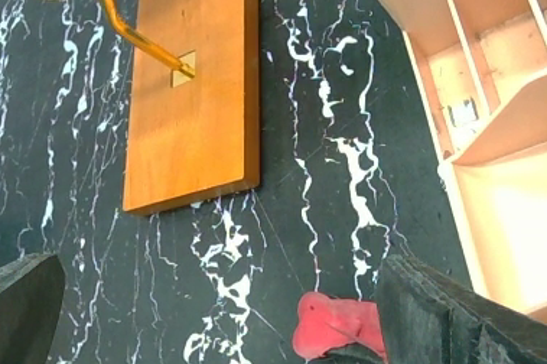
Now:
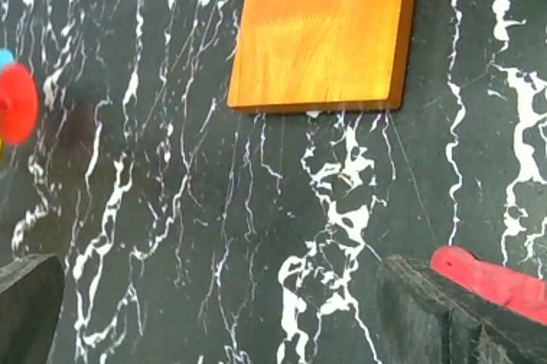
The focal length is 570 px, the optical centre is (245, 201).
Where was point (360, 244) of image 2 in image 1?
[246, 310]
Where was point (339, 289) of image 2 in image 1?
[235, 355]
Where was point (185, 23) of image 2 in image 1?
[87, 149]
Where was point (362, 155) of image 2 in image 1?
[238, 232]
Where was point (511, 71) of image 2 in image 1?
[339, 140]
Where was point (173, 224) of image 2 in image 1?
[92, 328]
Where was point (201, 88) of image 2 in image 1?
[105, 202]
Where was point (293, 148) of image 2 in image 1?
[183, 237]
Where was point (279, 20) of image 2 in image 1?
[157, 132]
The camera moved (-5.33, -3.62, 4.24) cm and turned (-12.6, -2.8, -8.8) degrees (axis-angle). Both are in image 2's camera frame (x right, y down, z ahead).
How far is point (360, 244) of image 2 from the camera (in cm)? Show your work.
Match in image 1: (246, 310)
Lens distortion: small
Corrected for the turn = (246, 310) rotated by (12.6, 2.8, 8.8) degrees = (267, 185)
Parallax in x = 267 - 360 = -93 px
Pixels from centre = 267 - 245 = 22 px
Depth = (focal length * move right - pixels from centre * move ahead) / parallax = (570 * (-5.33) - 22 * 4.24) / (-93) = (-3038.1 - 93.28) / (-93) = -3131.38 / (-93) = 33.7 cm
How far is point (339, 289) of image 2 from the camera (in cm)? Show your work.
Match in image 1: (235, 355)
Lens distortion: small
Corrected for the turn = (235, 355) rotated by (12.6, 2.8, 8.8) degrees = (250, 225)
Parallax in x = 250 - 339 = -89 px
Pixels from centre = 250 - 245 = 5 px
Depth = (focal length * move right - pixels from centre * move ahead) / parallax = (570 * (-5.33) - 5 * 4.24) / (-89) = (-3038.1 - 21.2) / (-89) = -3059.3 / (-89) = 34.4 cm
